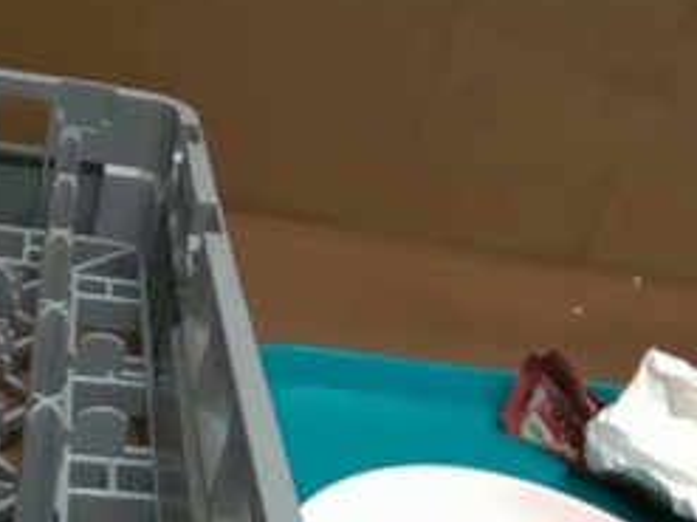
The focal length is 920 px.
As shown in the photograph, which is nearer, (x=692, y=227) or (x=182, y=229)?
(x=182, y=229)

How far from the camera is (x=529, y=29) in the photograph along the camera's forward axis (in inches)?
23.72

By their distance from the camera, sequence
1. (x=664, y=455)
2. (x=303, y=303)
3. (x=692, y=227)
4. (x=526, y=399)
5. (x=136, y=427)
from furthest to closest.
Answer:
(x=692, y=227)
(x=303, y=303)
(x=526, y=399)
(x=664, y=455)
(x=136, y=427)

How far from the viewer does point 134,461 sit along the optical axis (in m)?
0.34

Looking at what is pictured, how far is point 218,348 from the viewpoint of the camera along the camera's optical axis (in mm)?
281

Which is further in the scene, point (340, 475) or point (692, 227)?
point (692, 227)

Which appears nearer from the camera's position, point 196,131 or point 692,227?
point 196,131

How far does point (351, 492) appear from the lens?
1.160 feet

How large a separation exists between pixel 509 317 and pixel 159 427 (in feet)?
0.96

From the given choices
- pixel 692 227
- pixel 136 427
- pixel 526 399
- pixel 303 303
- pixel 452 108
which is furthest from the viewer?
pixel 692 227

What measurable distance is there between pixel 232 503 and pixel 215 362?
5.7 cm

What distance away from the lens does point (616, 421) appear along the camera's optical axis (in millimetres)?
426

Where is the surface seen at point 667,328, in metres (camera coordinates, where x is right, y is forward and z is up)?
(0.197, 0.633, -0.045)

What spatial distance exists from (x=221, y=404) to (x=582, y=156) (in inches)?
17.05

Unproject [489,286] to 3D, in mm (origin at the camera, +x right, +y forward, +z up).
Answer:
(87, 622, -17)

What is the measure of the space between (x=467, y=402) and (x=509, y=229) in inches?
8.63

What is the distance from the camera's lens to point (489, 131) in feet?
2.07

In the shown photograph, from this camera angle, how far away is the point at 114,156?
476 millimetres

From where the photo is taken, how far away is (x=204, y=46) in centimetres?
57.0

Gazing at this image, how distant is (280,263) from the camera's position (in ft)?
1.87

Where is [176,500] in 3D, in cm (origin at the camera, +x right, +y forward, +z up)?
(-5.6, 29.3, -7.9)

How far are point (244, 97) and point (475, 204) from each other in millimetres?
176

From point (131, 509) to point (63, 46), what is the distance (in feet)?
1.11
